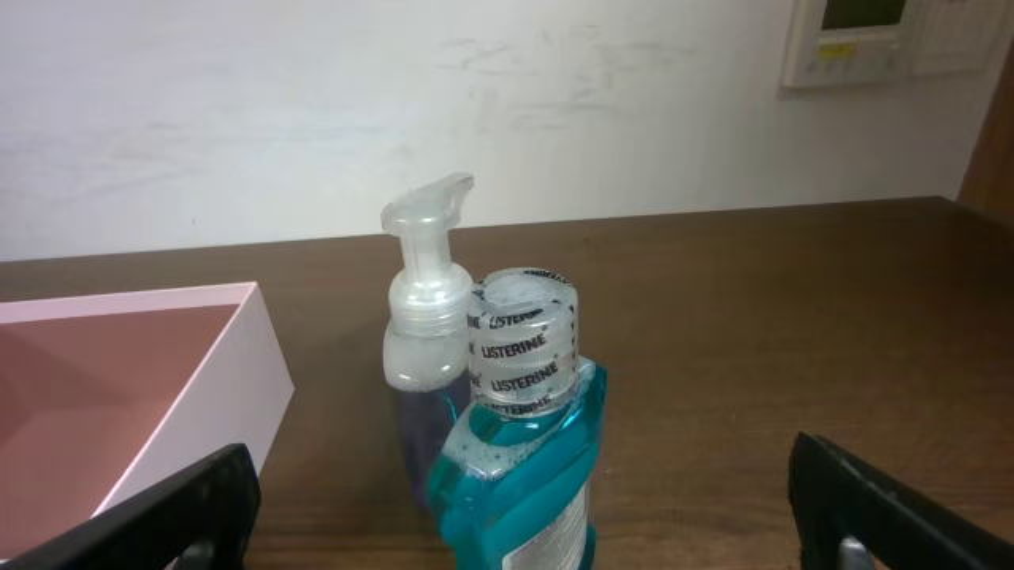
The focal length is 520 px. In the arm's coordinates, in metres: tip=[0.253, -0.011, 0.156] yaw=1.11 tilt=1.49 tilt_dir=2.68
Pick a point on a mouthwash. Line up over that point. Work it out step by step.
Mouthwash: pixel (523, 459)
Going straight down, the gripper lands: below the picture
Error right in the picture ≈ 0.003 m
Error up in the picture ≈ 0.036 m
Picture right, in the arm's axes = (cos(yaw), sin(yaw)) = (cos(1.11), sin(1.11)) = (0.445, 0.896)
Picture up, in the arm's axes = (-sin(yaw), cos(yaw)) = (-0.896, 0.445)
Move = error right * picture right + error up * picture up = 0.003 * (0.445, 0.896) + 0.036 * (-0.896, 0.445) = (-0.031, 0.019) m
New position = tip + move = (0.253, -0.011) + (-0.031, 0.019) = (0.222, 0.008) m
Length of the move = sqrt((-0.031)^2 + 0.019^2) = 0.036 m
Lined up already (within 0.02 m)? 0.036 >= 0.02, so no
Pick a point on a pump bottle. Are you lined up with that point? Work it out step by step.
Pump bottle: pixel (423, 323)
Going straight down, the gripper lands: below the picture
Error right in the picture ≈ -0.040 m
Error up in the picture ≈ 0.133 m
Picture right, in the arm's axes = (cos(yaw), sin(yaw)) = (cos(1.11), sin(1.11)) = (0.445, 0.896)
Picture up, in the arm's axes = (-sin(yaw), cos(yaw)) = (-0.896, 0.445)
Move = error right * picture right + error up * picture up = -0.040 * (0.445, 0.896) + 0.133 * (-0.896, 0.445) = (-0.137, 0.023) m
New position = tip + move = (0.253, -0.011) + (-0.137, 0.023) = (0.116, 0.012) m
Length of the move = sqrt((-0.137)^2 + 0.023^2) = 0.139 m
Lined up (within 0.02 m)? 0.139 >= 0.02, so no
